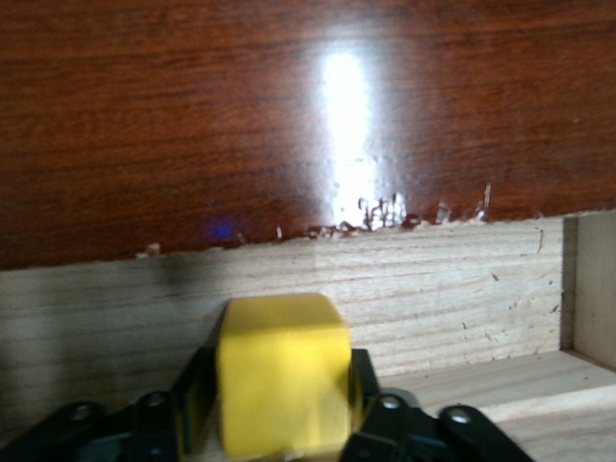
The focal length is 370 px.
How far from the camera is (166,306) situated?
0.173m

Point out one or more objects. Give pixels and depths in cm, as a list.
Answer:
- yellow block [281,370]: 13.8 cm
- drawer [433,290]: 19.7 cm

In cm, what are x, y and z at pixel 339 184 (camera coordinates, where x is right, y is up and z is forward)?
(0.8, 1.3, 9.7)

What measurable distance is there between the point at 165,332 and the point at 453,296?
14.8 centimetres

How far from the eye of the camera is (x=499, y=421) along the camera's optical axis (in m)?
0.167

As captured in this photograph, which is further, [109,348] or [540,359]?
[540,359]

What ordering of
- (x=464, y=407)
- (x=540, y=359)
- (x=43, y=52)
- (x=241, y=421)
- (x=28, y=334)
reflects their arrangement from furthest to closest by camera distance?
(x=540, y=359), (x=28, y=334), (x=241, y=421), (x=464, y=407), (x=43, y=52)

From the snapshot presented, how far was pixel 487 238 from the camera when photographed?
0.656 ft

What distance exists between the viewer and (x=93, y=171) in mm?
88

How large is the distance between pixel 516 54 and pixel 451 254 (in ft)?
0.371

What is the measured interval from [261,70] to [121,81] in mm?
33

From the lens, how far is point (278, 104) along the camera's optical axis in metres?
0.093

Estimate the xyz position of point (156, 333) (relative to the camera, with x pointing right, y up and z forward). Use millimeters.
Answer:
(-72, -47, 173)

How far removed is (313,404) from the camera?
0.460 ft

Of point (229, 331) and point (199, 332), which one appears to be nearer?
point (229, 331)

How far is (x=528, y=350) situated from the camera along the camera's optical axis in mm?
211

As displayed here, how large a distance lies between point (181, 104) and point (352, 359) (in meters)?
0.106

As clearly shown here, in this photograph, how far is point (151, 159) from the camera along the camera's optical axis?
3.52 inches
